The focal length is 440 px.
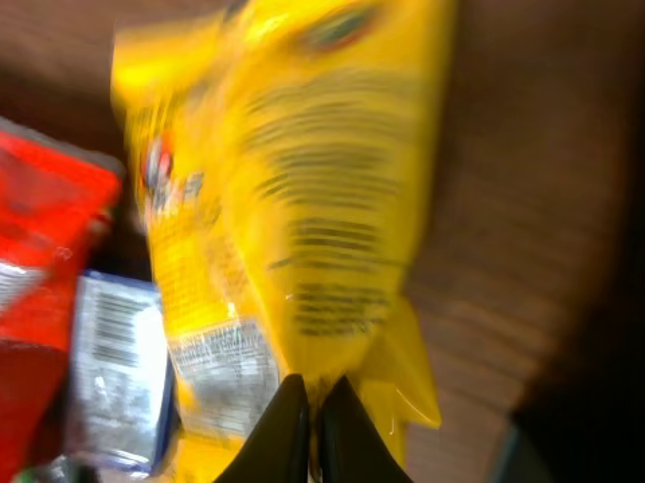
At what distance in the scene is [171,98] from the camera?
0.12 metres

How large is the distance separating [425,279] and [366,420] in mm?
99

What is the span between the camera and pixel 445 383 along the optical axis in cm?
17.1

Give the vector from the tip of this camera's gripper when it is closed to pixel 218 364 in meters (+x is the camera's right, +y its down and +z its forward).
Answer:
(-0.023, -0.003, 0.015)

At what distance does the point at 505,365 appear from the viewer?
0.551ft

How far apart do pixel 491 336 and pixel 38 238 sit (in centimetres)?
15.6

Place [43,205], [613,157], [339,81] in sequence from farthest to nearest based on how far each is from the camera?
[613,157] → [43,205] → [339,81]

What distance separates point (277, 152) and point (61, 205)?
7.2 cm

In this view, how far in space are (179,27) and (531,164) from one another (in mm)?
133

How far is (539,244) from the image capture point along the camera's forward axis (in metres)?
0.16

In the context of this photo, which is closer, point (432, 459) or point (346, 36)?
point (346, 36)

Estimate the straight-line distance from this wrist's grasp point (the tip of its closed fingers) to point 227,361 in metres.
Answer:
0.03

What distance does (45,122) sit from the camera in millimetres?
163

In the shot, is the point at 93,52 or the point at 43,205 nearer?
the point at 43,205

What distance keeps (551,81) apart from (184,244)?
13.2cm

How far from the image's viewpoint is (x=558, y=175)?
154 mm

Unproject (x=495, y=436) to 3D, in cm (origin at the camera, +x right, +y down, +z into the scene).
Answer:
(6.9, 7.8, 17.4)

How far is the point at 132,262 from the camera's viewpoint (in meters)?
0.17

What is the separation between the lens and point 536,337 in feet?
0.54

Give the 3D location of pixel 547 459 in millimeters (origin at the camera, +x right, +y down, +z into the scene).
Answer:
(79, 76, 153)

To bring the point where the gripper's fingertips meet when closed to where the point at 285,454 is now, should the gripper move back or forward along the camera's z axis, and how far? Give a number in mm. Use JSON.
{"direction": "back", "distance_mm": 34}

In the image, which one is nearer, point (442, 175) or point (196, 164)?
point (196, 164)

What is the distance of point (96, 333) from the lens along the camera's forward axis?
0.496ft

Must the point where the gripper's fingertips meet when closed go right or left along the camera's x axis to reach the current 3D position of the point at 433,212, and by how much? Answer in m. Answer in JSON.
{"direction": "right", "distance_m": 0.043}

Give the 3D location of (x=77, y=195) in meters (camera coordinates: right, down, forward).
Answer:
(-0.071, -0.013, 0.124)

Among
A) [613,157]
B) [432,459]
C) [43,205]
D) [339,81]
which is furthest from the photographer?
[432,459]

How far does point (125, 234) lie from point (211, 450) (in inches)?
3.57
